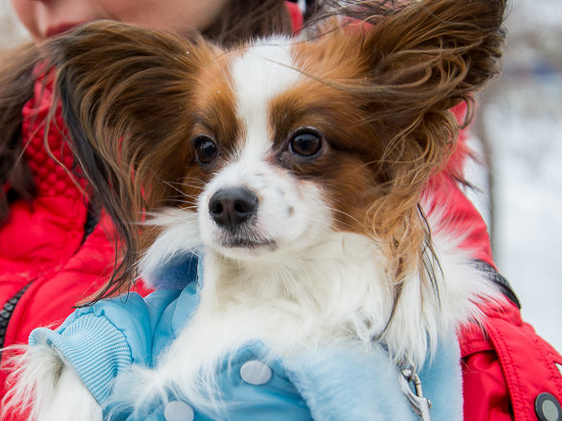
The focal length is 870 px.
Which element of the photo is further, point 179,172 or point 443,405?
point 179,172

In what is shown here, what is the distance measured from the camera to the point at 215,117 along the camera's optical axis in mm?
1601

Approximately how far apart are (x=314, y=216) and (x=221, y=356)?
289 mm

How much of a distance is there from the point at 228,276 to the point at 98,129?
1.22 feet

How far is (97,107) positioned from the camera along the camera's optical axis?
1.64m

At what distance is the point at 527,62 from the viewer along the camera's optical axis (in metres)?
14.3

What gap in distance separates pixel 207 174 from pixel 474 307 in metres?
0.53

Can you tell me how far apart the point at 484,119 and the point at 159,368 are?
13.1m

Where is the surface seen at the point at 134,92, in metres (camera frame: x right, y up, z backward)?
(-0.28, 0.23, -1.67)

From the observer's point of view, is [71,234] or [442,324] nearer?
[442,324]

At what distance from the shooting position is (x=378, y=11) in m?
1.65

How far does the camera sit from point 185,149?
1.68m

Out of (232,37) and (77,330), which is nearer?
(77,330)

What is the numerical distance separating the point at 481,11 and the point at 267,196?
0.46m

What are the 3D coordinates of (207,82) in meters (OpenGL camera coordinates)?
(-0.14, 0.24, -1.65)

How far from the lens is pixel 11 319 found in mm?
1715

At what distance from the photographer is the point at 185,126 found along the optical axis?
167 cm

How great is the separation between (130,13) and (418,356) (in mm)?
910

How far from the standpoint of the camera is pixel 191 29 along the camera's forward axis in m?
1.88

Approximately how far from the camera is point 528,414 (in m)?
1.49

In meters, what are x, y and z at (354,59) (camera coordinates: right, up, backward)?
(0.13, 0.27, -1.59)
